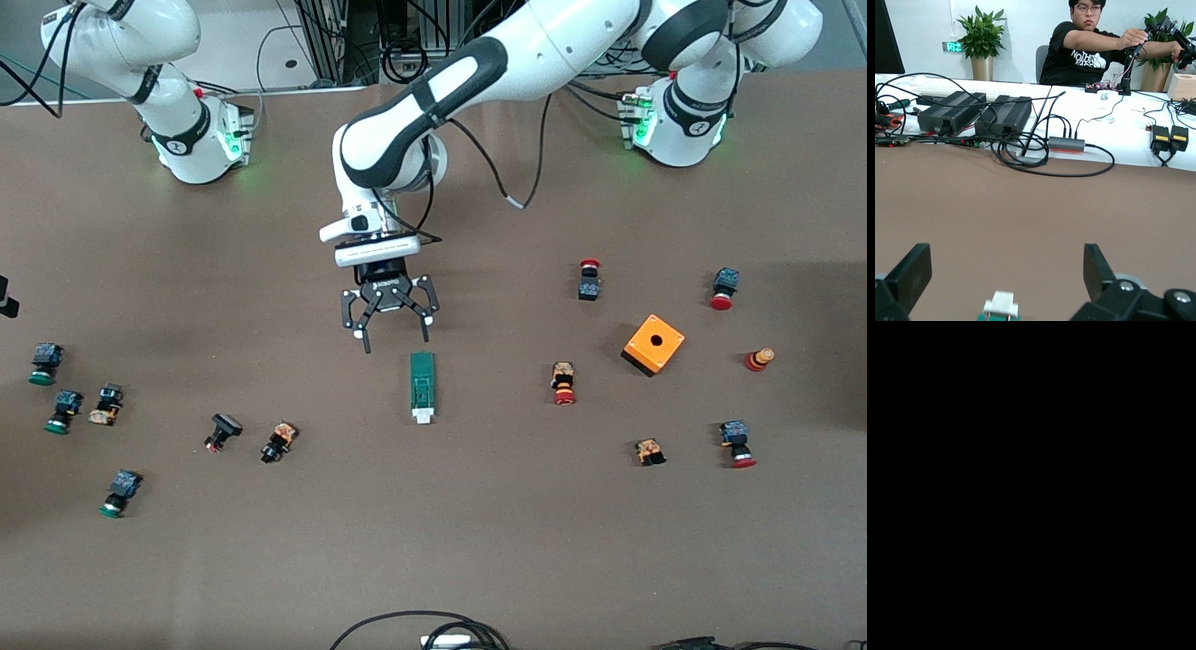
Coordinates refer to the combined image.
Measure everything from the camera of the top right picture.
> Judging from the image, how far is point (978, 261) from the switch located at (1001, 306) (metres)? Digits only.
0.106
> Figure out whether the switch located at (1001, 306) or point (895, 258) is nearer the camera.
switch located at (1001, 306)
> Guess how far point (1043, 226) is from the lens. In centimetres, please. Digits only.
44.8
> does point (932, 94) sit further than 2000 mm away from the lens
Nope
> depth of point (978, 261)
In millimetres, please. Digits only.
381
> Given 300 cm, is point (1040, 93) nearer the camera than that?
Yep
